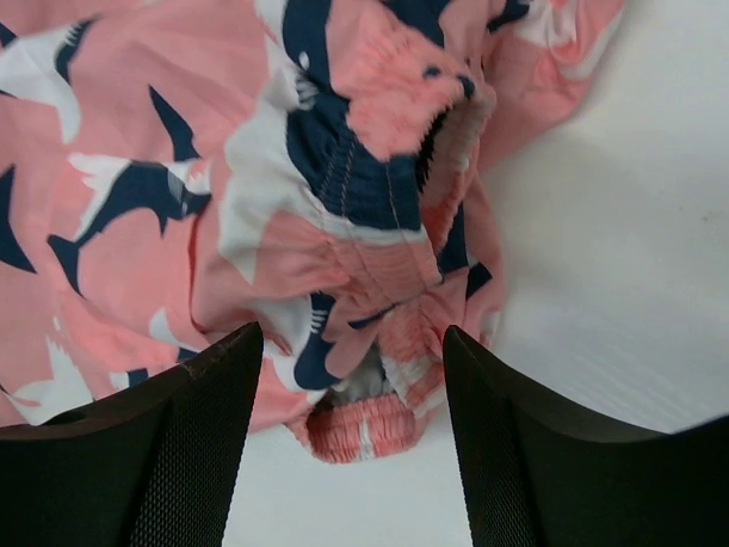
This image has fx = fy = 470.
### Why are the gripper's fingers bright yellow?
They aren't yellow; the gripper's fingers are black.

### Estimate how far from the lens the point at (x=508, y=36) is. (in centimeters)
18.9

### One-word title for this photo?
Laundry

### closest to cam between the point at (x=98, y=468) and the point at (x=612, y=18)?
point at (x=98, y=468)

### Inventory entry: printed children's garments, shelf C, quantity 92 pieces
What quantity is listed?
The listed quantity is 92 pieces.

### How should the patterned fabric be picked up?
Pinch a raised fold gently and lift slowly so it doesn't snag or slip.

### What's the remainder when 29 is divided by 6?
The remainder is 5

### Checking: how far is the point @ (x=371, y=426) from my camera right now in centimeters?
23.2

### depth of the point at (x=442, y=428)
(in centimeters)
23.4

